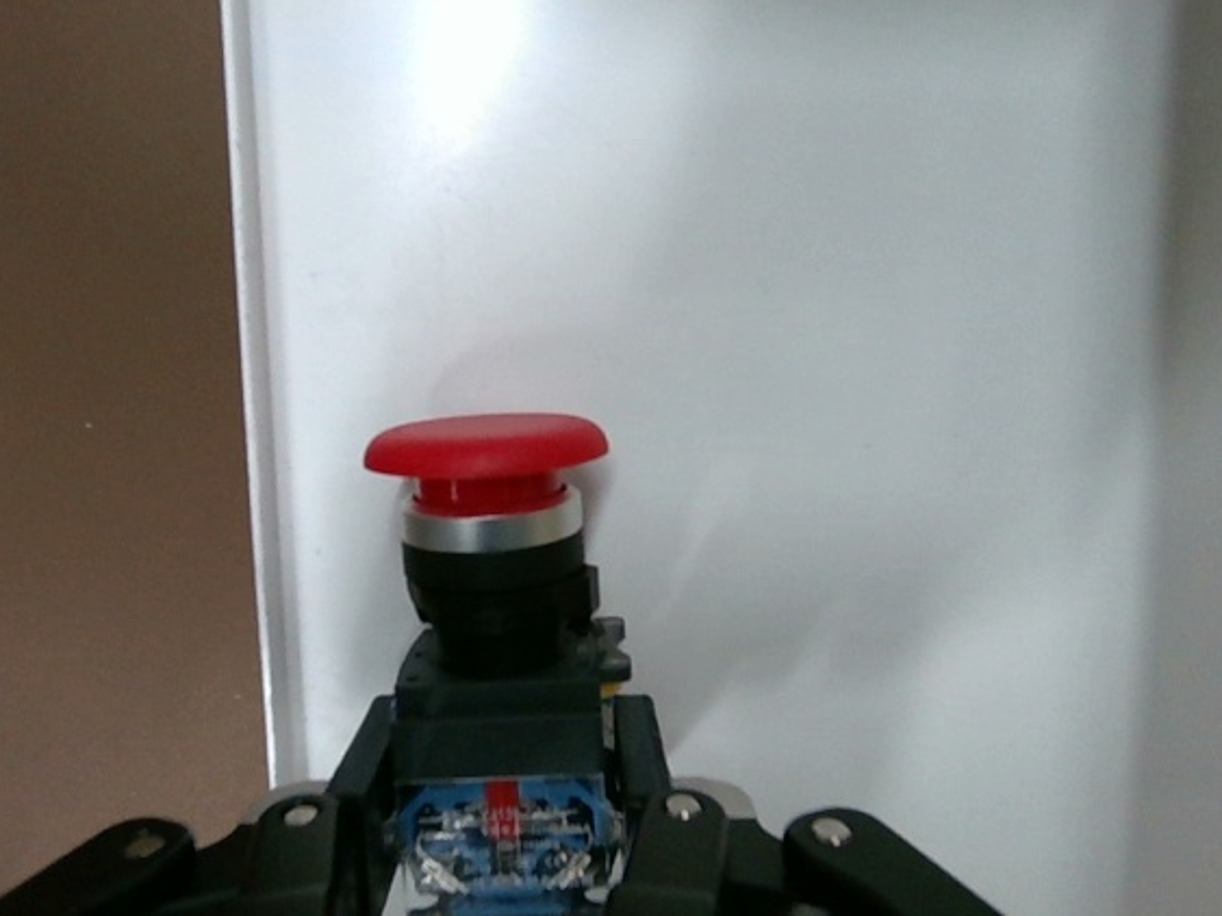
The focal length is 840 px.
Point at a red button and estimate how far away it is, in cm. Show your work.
Pixel: (478, 463)
Edges: (379, 471), (593, 458)
Size in the image = sqrt((593 - 379)**2 + (471 - 458)**2) = 214 px
True size ~ 3.5 cm
Depth = focal length * true size / size in the image = 840 * 3.5 / 214 = 13.7 cm
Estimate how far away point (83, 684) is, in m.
0.324
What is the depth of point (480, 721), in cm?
13.1
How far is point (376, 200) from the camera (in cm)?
16.3
